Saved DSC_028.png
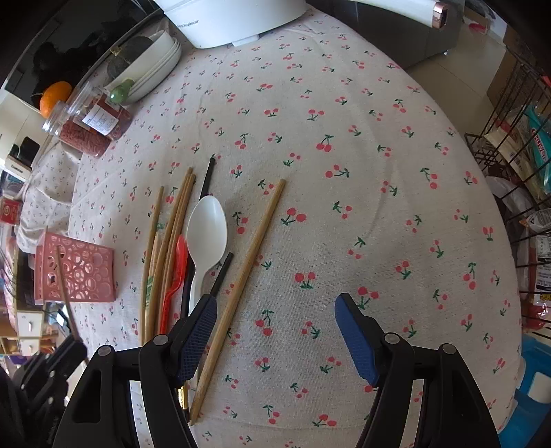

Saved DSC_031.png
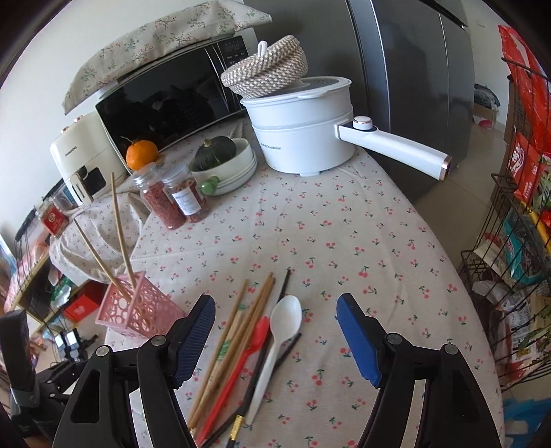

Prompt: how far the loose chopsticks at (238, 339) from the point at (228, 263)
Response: approximately 13.1 cm

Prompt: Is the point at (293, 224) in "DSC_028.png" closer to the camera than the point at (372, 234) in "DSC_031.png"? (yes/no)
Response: yes

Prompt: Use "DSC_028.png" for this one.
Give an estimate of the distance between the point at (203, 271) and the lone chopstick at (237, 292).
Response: approximately 3.1 cm

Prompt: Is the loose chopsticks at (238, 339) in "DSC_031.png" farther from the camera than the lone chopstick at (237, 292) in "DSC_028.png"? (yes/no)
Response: yes

